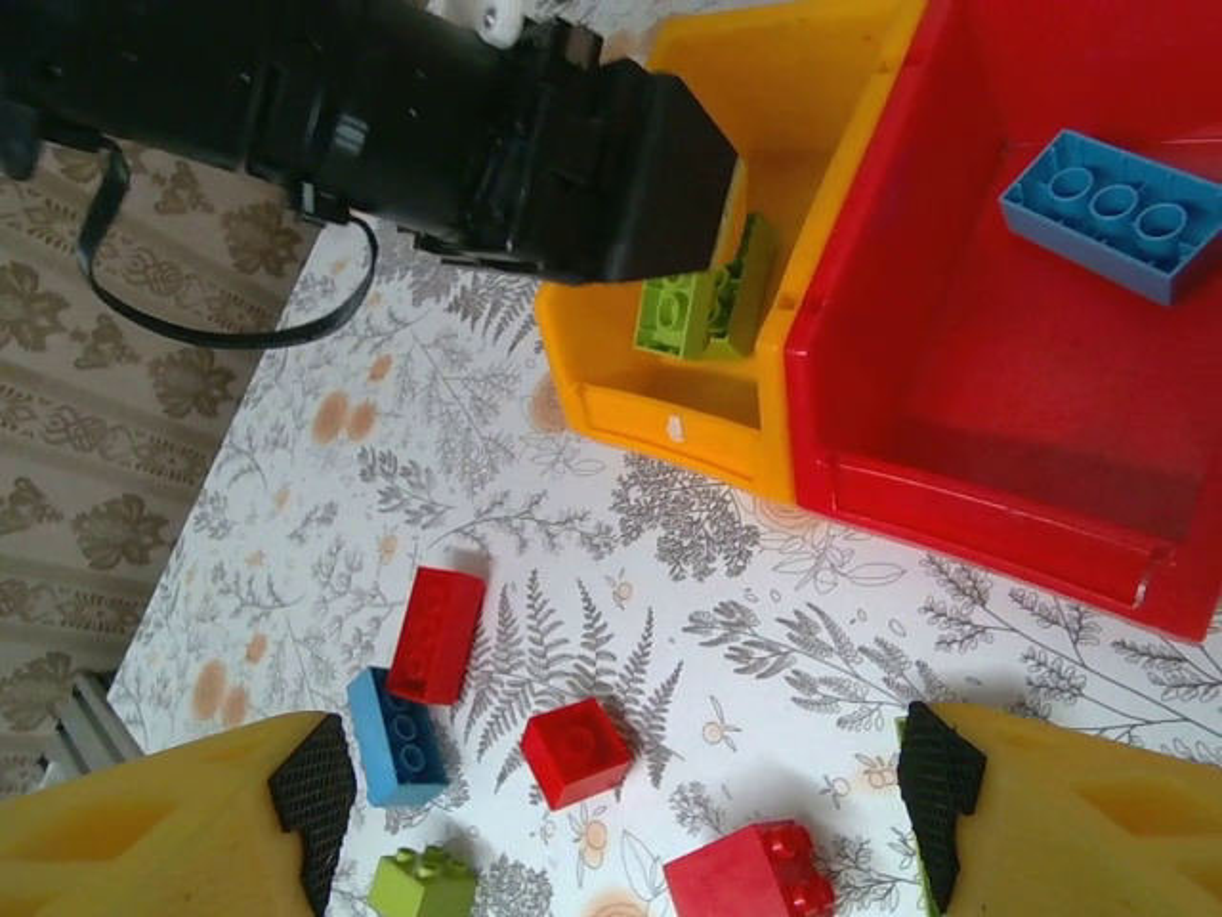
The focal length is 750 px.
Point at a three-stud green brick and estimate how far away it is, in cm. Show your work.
Pixel: (430, 883)
Endpoints: (373, 881), (476, 881)
Span in the image = 476 - 373 = 103 px
Actual span ≈ 4.4 cm
Depth = focal length · actual span / span in the image = 750 · 4.4 / 103 = 32.0 cm
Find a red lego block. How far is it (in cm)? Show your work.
Pixel: (757, 874)
Endpoints: (665, 869), (816, 869)
Span in the image = 816 - 665 = 151 px
Actual span ≈ 4.9 cm
Depth = focal length · actual span / span in the image = 750 · 4.9 / 151 = 24.3 cm
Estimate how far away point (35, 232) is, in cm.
54.9
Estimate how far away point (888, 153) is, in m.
0.233
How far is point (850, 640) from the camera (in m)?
0.269
